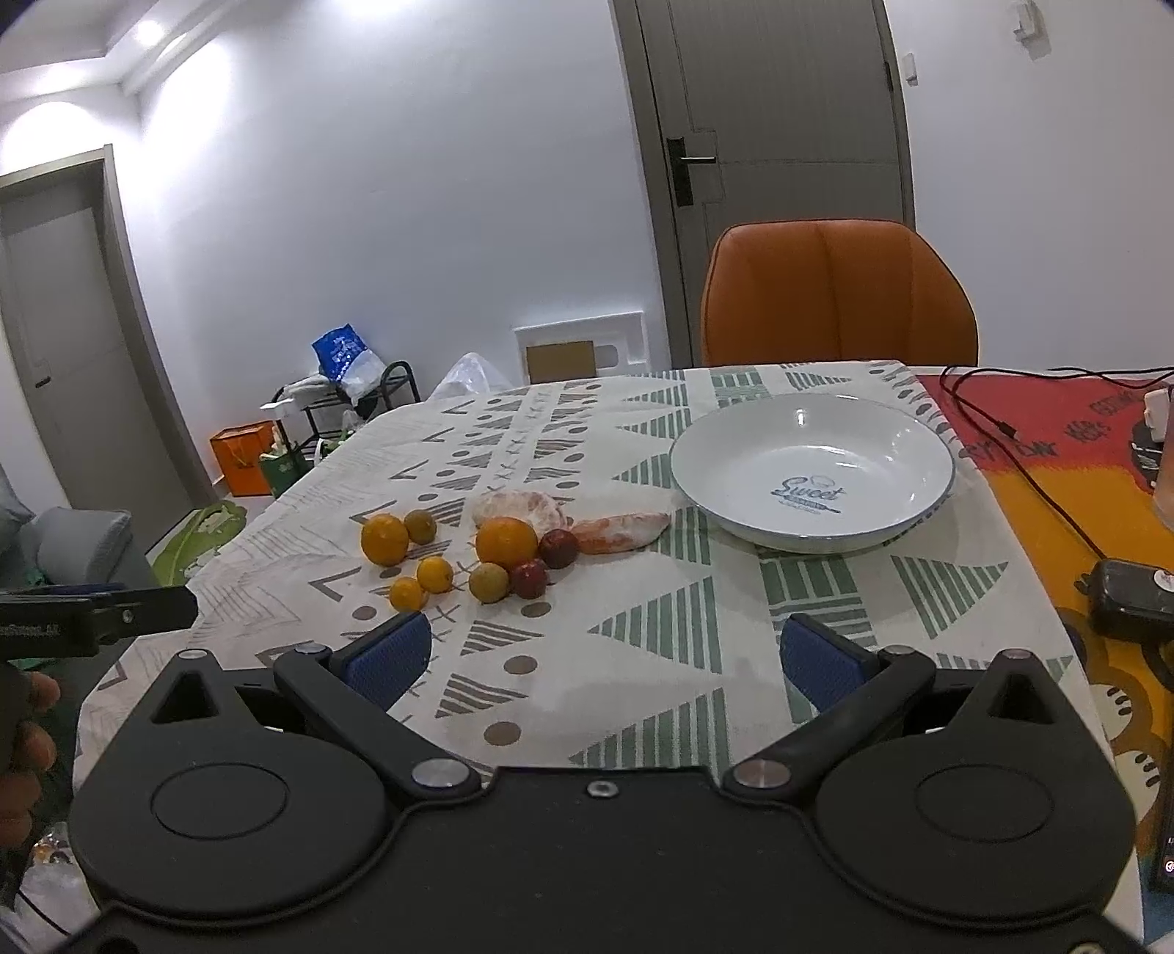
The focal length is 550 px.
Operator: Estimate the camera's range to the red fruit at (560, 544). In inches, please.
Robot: 14.0 in
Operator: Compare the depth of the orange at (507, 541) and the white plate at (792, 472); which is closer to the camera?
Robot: the orange
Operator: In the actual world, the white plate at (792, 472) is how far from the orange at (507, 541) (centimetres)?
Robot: 22.0 cm
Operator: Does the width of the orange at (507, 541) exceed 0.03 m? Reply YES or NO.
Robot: YES
